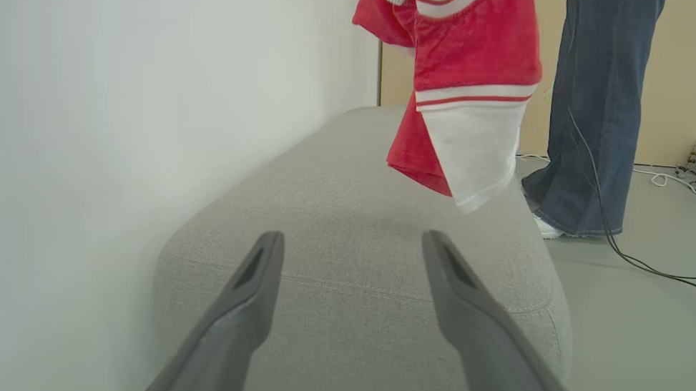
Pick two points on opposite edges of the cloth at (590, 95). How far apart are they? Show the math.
Real size ≈ 19.8 cm
Edge pixels: (554, 88), (640, 106)
Size in pixels = √((640 − 554)² + (106 − 88)²) = 88 px
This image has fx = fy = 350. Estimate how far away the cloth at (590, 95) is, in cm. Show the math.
Depth = focal length × real size ÷ size in pixels = 350 × 19.8 ÷ 88 = 78.8 cm
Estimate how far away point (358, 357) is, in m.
0.383
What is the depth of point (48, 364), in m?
0.393
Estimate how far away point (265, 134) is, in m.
0.783
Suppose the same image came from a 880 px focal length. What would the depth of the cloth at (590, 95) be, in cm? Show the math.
Depth = focal length × real size ÷ size in pixels = 880 × 19.8 ÷ 88 = 198.0 cm
